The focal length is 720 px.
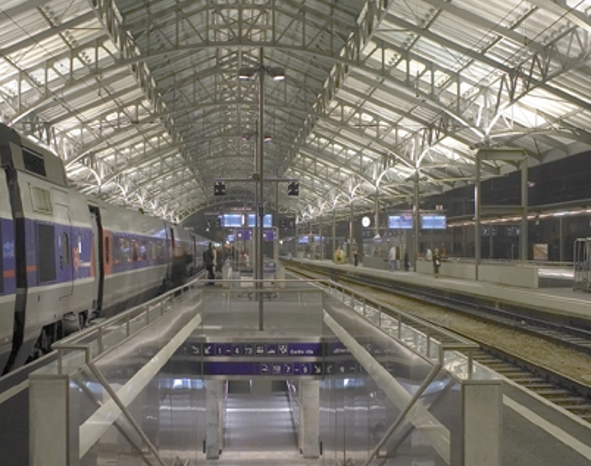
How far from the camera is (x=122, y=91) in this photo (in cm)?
3481

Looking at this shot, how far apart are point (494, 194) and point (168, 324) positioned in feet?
140

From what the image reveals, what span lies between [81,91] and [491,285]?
2076cm

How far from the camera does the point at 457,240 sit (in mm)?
66968

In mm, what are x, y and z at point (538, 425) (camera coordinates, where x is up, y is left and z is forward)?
(-2062, -2594, 7889)

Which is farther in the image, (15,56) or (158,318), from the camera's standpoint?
(15,56)

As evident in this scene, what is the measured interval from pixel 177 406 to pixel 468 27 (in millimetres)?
19696

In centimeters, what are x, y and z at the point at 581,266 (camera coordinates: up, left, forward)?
(-130, -1093, 2842)

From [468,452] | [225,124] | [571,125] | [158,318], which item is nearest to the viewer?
[468,452]

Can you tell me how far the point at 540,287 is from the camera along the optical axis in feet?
105

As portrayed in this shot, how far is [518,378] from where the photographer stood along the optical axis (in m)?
13.4

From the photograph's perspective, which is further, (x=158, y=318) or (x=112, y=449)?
(x=158, y=318)

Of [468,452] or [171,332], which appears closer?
[468,452]

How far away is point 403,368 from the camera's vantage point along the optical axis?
7553 mm

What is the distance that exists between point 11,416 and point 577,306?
61.3 ft

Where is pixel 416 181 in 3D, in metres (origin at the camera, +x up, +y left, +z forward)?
(3.13, -7.33, 44.43)

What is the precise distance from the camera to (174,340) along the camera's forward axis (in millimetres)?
12048

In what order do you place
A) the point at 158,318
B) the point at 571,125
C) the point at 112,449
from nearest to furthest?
the point at 112,449 → the point at 158,318 → the point at 571,125

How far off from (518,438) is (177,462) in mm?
6421

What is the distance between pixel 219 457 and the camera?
2108 cm

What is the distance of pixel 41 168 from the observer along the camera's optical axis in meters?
12.1

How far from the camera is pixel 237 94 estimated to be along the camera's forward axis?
151 feet

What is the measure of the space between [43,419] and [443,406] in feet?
9.89
